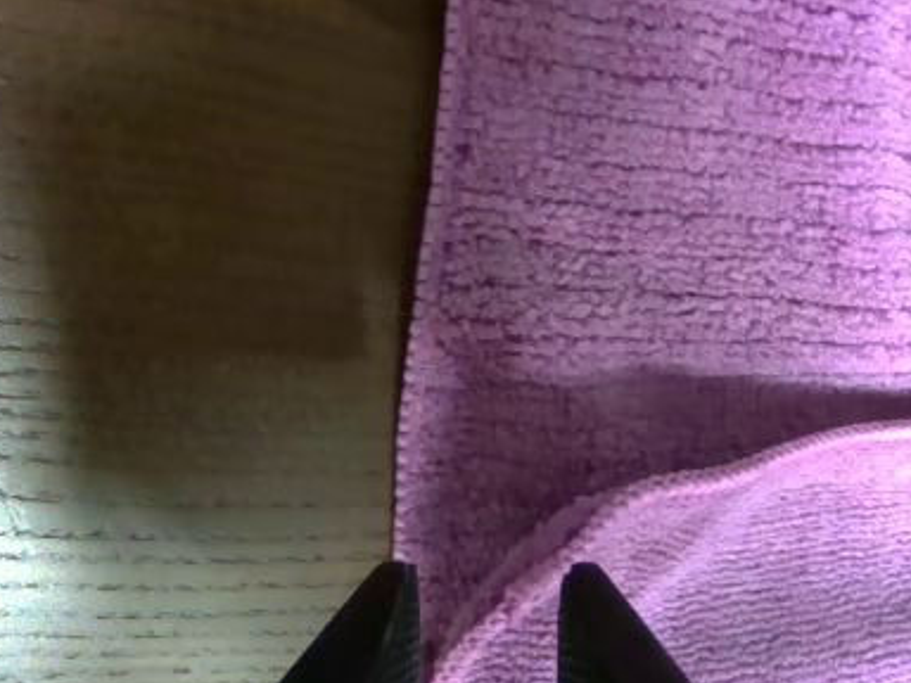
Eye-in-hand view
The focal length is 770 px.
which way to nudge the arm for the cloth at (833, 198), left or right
Pretty sure it's right.

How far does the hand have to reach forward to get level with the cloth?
Something like 75 mm.

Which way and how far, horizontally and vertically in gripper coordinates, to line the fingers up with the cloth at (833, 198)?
Shift 69 mm right and 29 mm up.

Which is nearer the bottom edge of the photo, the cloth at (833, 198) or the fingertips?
The fingertips are nearer the bottom of the photo than the cloth at (833, 198).

